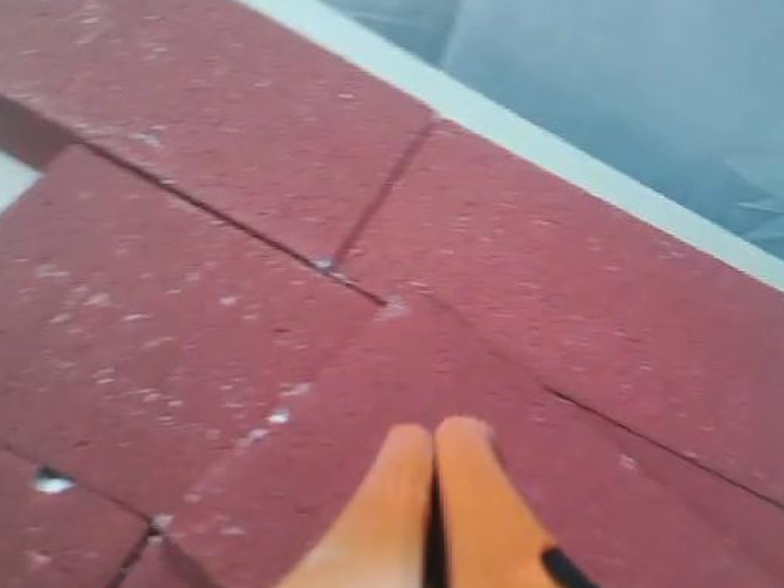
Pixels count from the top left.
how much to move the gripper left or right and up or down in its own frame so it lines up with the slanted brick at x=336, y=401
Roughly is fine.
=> left by 1 inch, down by 2 inches
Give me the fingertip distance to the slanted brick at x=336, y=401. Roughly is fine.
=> approx. 5 inches
